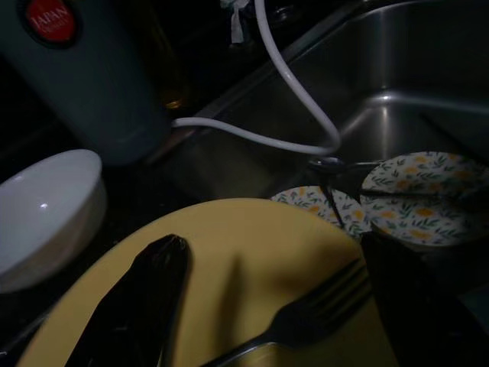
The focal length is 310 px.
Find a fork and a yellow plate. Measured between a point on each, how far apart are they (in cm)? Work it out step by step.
Fork: at (304, 321), depth ≈ 13.2 cm
Yellow plate: at (228, 300), depth ≈ 15.3 cm
Gap in the image plane ≈ 3.4 cm
Depth gap = 15.3 − 13.2 = 2.1 cm
Distance = √(gap in the image plane² + depth gap²) = √(3.4² + 2.1²) = 4.0 cm
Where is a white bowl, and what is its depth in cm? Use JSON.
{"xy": [53, 202], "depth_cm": 31.2}
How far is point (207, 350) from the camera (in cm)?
13.7
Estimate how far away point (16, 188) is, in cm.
30.8
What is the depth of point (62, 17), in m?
0.27
